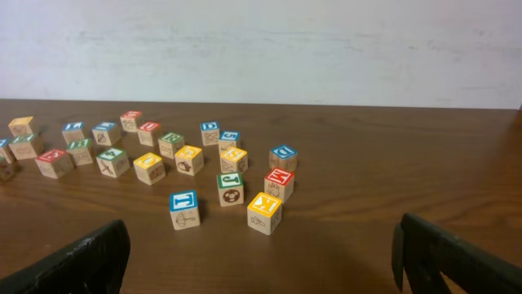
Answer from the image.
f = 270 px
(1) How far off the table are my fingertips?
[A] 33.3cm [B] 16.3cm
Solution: [B] 16.3cm
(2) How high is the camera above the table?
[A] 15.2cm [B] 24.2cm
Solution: [B] 24.2cm
